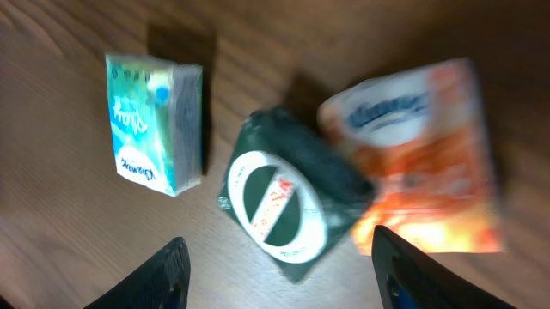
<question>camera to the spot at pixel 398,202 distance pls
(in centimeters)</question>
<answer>11.1 centimeters.</answer>
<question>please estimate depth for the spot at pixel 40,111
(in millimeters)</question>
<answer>It's 240 millimeters away.</answer>
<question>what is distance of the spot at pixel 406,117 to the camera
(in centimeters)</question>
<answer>10.3 centimeters.</answer>
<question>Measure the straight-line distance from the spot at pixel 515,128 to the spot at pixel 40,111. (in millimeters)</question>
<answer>Roughly 327 millimeters in a straight line.</answer>
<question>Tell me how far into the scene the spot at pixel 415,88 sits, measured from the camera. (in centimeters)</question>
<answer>Depth: 9.9 centimeters.</answer>
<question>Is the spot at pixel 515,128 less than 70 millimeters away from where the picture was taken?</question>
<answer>No</answer>
